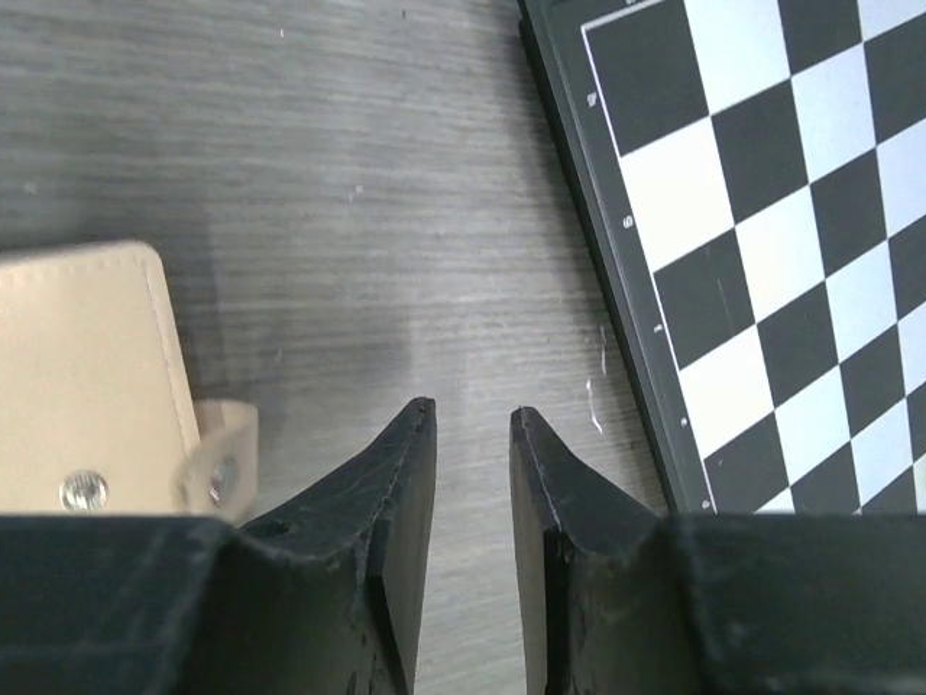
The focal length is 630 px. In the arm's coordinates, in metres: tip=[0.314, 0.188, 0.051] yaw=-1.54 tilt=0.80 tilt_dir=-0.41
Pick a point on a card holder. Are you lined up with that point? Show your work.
Card holder: pixel (35, 416)
Where the gripper would land if lowered vertically: (417, 383)
Gap right in the image ≈ -0.090 m
Gap up in the image ≈ 0.008 m (measured in the arm's xy plane; from this camera angle, the point appears below the landing spot)
Image right, in the arm's axes = (cos(yaw), sin(yaw)) = (cos(-1.54), sin(-1.54)) = (0.031, -1.000)
Image up, in the arm's axes = (-sin(yaw), cos(yaw)) = (1.000, 0.031)
Move = gap right × image right + gap up × image up = -0.090 × (0.031, -1.000) + 0.008 × (1.000, 0.031) = (0.005, 0.090) m
Target = tip + move = (0.314, 0.188) + (0.005, 0.090) = (0.319, 0.278) m
Distance to move = √(0.005² + 0.090²) = 0.090 m
Lined up (within 0.02 m)? 0.090 ≥ 0.02, so no
